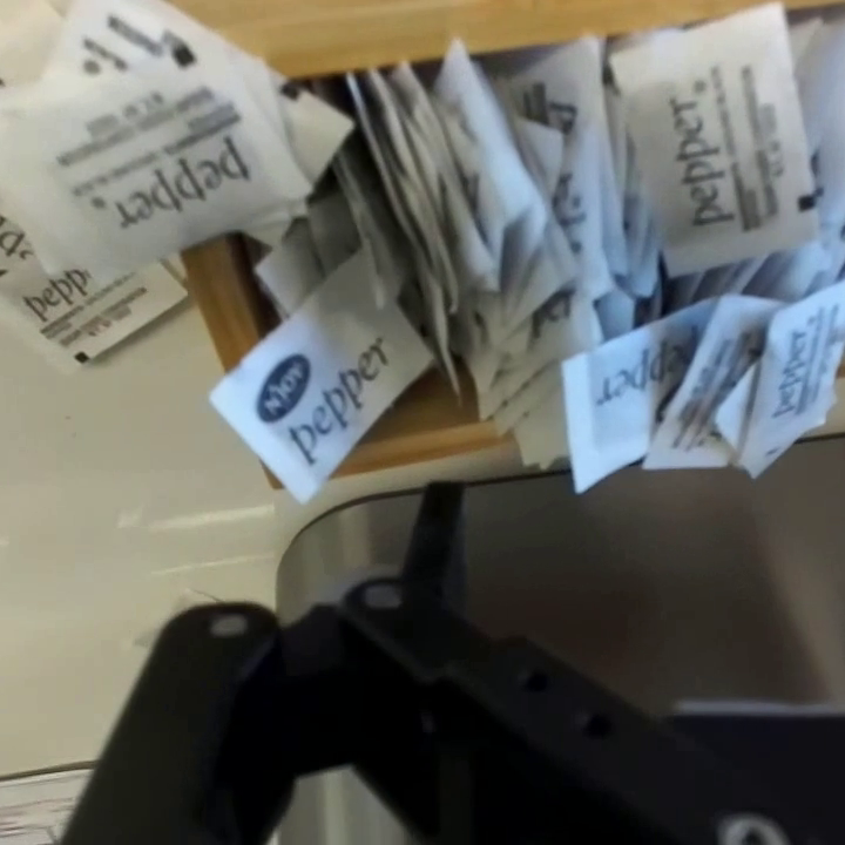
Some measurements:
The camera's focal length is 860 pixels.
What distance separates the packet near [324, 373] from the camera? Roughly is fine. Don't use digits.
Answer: six inches
